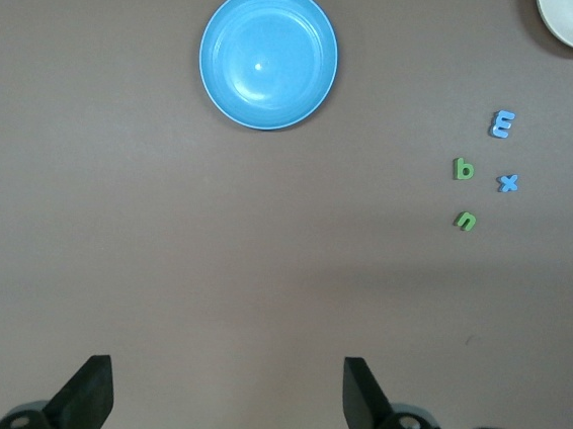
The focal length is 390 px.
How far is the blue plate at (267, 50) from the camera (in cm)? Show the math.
Real size ~ 19.8 cm
Edges: (218, 107), (318, 7)
Size in pixels = sqrt((318 - 218)**2 + (107 - 7)**2) = 141 px
Distance from the camera = focal length * real size / size in pixels = 390 * 19.8 / 141 = 54.8 cm
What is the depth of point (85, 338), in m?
0.675
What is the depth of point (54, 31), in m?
0.599
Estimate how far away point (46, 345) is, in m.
0.681
